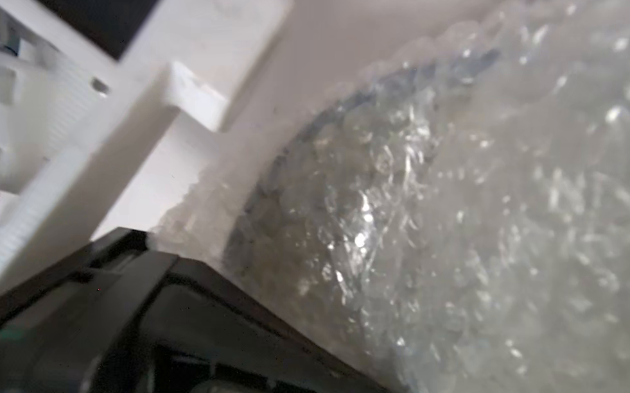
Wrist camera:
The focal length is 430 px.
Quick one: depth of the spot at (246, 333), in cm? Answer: Roughly 9.9 cm.
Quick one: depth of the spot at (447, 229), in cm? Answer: Roughly 9.6 cm.
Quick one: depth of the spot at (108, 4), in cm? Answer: Roughly 9.1 cm.
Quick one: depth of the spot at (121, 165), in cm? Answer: Roughly 10.2 cm.
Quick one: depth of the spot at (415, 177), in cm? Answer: Roughly 10.1 cm.
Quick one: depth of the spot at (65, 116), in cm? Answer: Roughly 10.0 cm.
